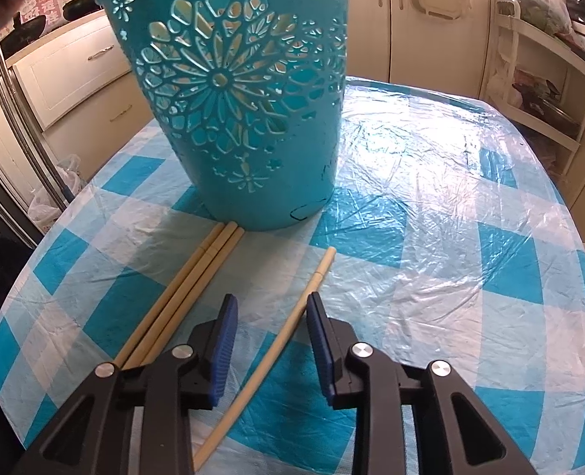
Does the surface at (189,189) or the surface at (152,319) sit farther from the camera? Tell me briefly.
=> My answer is the surface at (189,189).
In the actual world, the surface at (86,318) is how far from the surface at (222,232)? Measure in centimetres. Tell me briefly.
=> About 11.2 cm.
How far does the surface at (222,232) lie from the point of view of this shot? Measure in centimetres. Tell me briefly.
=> It's roughly 16.0 cm from the lens.
